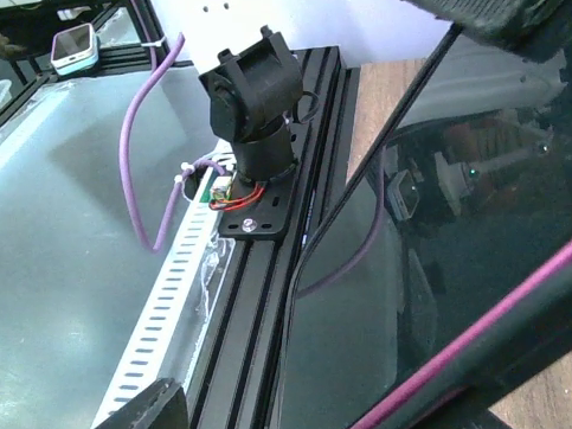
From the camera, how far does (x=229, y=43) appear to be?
1.334ft

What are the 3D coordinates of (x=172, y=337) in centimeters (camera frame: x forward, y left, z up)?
(39.7, 9.9, -10.7)

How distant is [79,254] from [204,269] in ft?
0.513

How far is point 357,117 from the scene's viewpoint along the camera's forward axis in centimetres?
58.0

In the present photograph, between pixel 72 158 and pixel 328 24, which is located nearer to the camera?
pixel 72 158

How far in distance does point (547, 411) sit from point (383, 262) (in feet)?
0.909

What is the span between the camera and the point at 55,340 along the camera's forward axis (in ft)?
1.384

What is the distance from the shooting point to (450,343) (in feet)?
0.205

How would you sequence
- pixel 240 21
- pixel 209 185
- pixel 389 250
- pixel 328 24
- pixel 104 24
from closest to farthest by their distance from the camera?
pixel 389 250
pixel 240 21
pixel 209 185
pixel 328 24
pixel 104 24

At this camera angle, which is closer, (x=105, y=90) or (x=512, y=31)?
(x=512, y=31)

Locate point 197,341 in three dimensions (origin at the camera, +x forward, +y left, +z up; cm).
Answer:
(38.9, 7.5, -10.8)

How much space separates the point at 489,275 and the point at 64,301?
472 mm

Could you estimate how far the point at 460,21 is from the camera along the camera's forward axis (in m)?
0.082

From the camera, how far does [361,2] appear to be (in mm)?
678

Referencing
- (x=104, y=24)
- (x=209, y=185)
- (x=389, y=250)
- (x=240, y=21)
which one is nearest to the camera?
(x=389, y=250)

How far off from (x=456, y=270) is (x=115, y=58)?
92.7cm

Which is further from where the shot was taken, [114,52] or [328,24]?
[114,52]

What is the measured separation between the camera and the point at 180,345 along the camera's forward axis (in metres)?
0.389

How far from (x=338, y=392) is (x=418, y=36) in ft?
2.291

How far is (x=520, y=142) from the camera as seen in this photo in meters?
0.067

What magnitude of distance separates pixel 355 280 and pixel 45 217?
552mm

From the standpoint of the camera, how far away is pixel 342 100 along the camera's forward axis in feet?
2.052

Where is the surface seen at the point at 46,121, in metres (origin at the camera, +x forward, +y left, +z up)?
(0.750, 0.382, 0.148)
